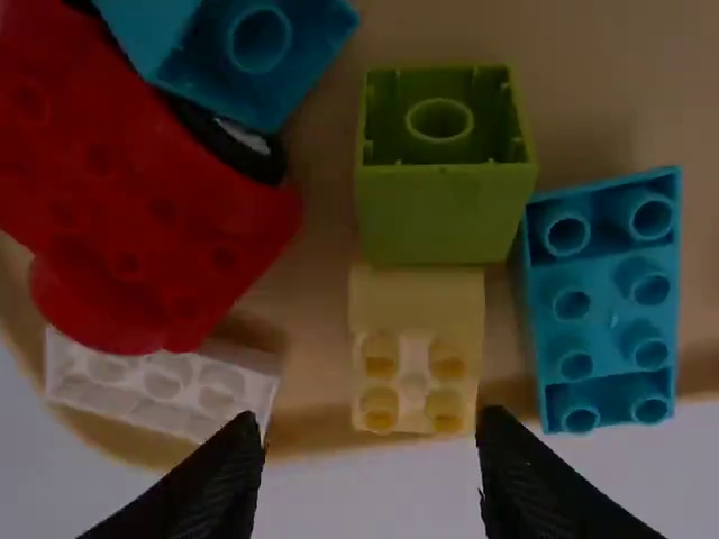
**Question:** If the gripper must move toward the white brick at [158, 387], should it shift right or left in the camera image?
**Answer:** left

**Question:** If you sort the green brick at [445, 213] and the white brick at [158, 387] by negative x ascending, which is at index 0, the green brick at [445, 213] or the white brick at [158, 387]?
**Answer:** the green brick

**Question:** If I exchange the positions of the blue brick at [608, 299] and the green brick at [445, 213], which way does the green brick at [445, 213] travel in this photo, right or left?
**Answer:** right

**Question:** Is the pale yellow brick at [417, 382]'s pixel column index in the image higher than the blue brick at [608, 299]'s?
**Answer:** no

